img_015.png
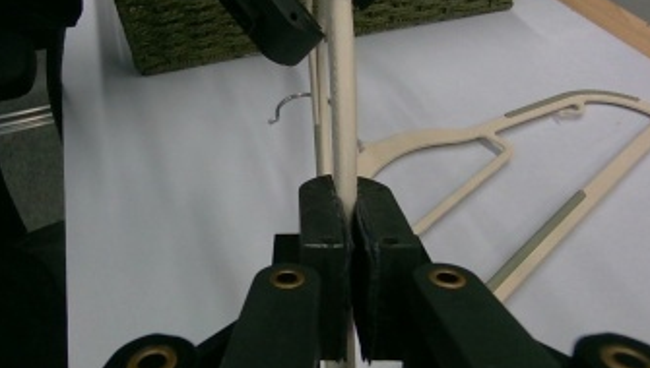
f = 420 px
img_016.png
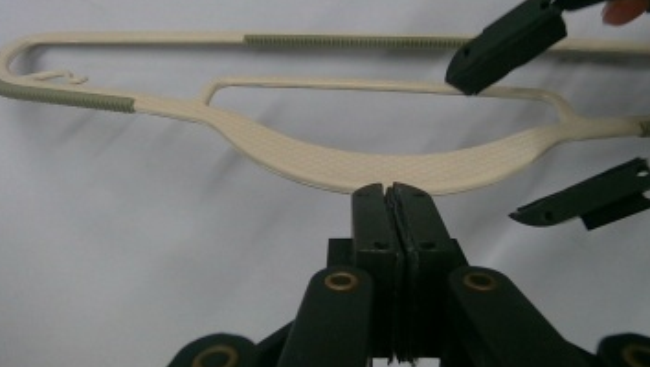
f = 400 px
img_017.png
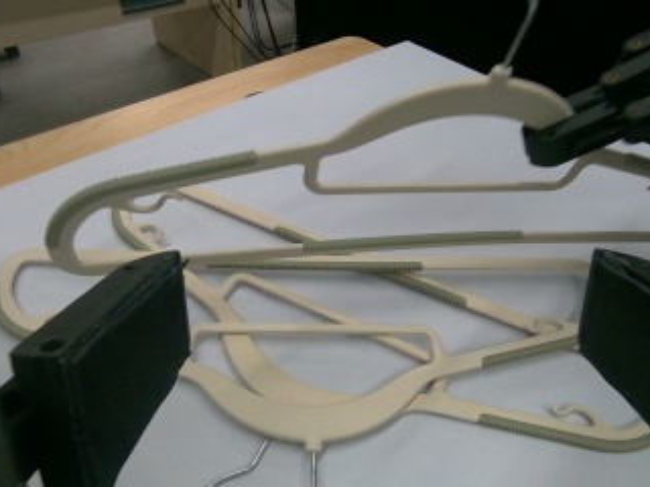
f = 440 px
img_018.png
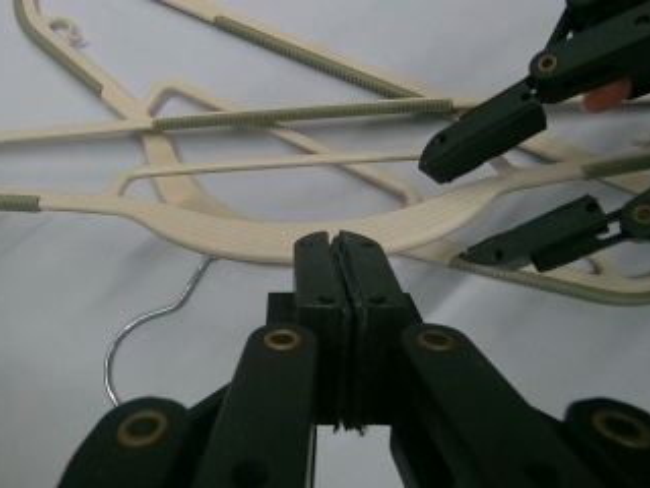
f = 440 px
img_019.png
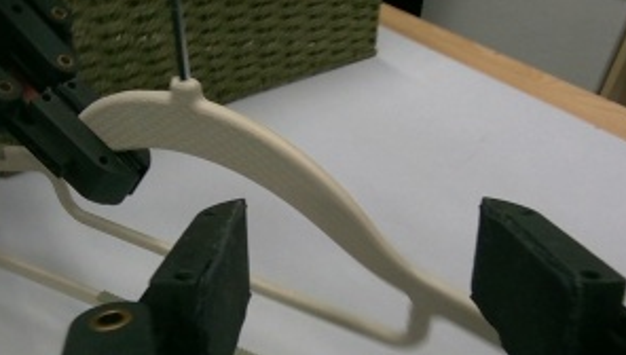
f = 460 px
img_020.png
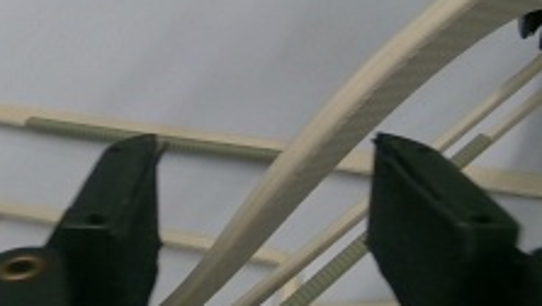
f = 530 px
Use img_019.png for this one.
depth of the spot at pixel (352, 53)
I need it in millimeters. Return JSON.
{"result_mm": 481}
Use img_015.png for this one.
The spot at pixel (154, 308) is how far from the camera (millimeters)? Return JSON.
{"result_mm": 215}
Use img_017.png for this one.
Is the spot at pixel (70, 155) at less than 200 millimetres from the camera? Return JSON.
{"result": false}
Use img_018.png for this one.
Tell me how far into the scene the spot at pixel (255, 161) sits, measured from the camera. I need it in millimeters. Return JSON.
{"result_mm": 216}
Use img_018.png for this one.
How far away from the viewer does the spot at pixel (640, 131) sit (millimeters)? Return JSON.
{"result_mm": 237}
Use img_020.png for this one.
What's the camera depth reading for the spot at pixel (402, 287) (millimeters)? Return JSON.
{"result_mm": 88}
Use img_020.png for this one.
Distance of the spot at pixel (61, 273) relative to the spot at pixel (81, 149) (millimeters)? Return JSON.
{"result_mm": 210}
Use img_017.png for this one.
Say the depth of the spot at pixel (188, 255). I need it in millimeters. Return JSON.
{"result_mm": 310}
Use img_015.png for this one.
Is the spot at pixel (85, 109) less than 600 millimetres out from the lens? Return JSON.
{"result": true}
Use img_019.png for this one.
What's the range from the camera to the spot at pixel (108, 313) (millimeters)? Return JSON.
{"result_mm": 68}
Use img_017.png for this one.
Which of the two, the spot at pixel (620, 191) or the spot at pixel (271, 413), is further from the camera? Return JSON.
{"result": "spot at pixel (620, 191)"}
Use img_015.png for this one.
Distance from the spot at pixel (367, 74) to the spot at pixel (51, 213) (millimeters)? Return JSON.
{"result_mm": 1031}
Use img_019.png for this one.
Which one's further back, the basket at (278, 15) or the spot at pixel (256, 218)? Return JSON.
{"result": "basket at (278, 15)"}
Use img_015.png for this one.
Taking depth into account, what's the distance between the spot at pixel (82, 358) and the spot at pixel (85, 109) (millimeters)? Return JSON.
{"result_mm": 196}
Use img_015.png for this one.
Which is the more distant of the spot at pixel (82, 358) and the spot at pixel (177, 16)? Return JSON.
{"result": "spot at pixel (177, 16)"}
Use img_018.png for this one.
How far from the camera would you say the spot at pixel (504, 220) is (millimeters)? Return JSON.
{"result_mm": 215}
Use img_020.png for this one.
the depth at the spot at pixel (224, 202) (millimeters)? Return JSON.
{"result_mm": 251}
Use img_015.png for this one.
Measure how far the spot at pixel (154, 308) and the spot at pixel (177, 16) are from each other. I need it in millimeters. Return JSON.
{"result_mm": 220}
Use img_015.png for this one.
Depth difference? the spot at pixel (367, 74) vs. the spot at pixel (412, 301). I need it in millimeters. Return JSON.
{"result_mm": 283}
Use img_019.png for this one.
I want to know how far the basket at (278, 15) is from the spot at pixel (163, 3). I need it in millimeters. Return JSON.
{"result_mm": 102}
